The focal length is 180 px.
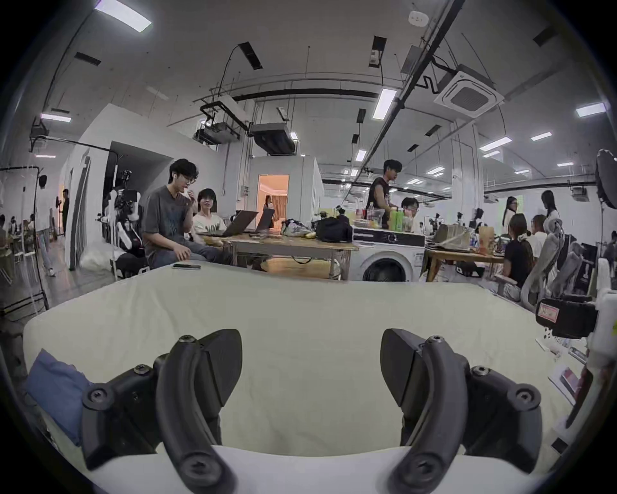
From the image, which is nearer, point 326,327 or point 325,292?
point 326,327

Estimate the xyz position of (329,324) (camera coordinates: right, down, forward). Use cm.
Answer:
(6.2, 23.0, 51.8)

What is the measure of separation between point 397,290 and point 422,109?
6980 millimetres

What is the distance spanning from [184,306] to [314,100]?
6.900m

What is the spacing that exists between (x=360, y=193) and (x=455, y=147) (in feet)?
15.565

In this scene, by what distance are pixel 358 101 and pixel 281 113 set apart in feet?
9.488

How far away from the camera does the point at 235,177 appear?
5.484 m

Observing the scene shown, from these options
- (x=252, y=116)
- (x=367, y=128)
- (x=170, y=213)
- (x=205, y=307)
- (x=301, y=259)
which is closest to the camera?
(x=205, y=307)

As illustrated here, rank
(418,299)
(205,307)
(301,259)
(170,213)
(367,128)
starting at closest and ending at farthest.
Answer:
(205,307) < (418,299) < (170,213) < (301,259) < (367,128)

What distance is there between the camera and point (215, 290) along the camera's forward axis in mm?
665

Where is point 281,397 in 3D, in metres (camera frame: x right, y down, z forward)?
(-0.048, 0.261, 0.248)

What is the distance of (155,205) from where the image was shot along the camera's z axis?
1.004 meters

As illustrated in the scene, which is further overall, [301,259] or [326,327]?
[301,259]

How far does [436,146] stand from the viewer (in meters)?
5.493

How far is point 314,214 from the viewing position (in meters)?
6.848

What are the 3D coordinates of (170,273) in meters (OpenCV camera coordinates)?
(-0.694, 0.128, 0.742)

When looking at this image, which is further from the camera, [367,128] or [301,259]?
[367,128]

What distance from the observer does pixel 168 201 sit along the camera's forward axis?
1099 millimetres

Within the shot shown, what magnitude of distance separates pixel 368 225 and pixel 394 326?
102.5cm

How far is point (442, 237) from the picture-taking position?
1.410 m

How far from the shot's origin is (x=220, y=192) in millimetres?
5524

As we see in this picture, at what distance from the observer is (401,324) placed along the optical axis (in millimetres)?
510

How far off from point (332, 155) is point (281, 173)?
10.960ft
